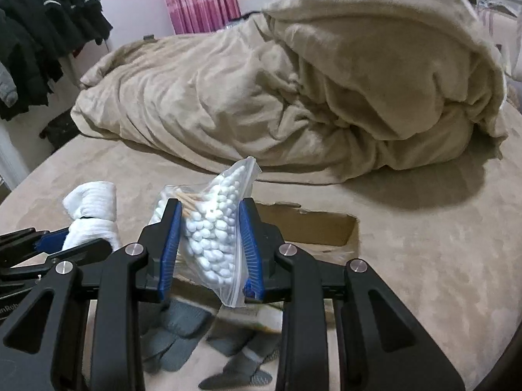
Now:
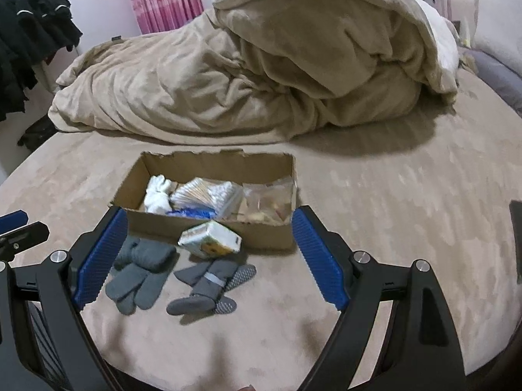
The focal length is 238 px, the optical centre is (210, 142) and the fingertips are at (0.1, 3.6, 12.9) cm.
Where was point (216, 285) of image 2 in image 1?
[255, 362]
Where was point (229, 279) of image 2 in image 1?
[268, 355]
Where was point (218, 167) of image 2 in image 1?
[267, 217]
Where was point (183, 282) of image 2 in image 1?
[216, 350]
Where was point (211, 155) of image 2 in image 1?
[261, 205]
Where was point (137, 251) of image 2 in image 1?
[168, 315]
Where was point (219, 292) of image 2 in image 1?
[257, 367]
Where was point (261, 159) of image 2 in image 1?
[319, 217]
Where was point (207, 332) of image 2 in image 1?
out of view
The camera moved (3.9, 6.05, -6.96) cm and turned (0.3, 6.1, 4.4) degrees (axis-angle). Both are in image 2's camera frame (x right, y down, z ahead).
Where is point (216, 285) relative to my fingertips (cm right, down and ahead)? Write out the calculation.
Same point in image 1: (255, 362)
Lens distortion: too large to triangulate
Depth by eye ≈ 23.6 cm
Right of the camera ≈ 0.7 cm
Down from the camera ≈ 16.2 cm
Offset = (right, down, depth) - fingertips = (0.7, 16.2, 23.6) - (0.1, 3.6, 12.9) = (0.6, 12.6, 10.7) cm
If I closed now, would that point be between the fingertips? no
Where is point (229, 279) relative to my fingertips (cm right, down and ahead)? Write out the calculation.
Same point in image 1: (268, 355)
Lens distortion: too large to triangulate
Depth by eye ≈ 24.8 cm
Right of the camera ≈ 2.3 cm
Down from the camera ≈ 16.2 cm
Offset = (right, down, depth) - fingertips = (2.3, 16.2, 24.8) - (0.1, 3.6, 12.9) = (2.2, 12.6, 11.9) cm
If I closed now, would that point be between the fingertips? no
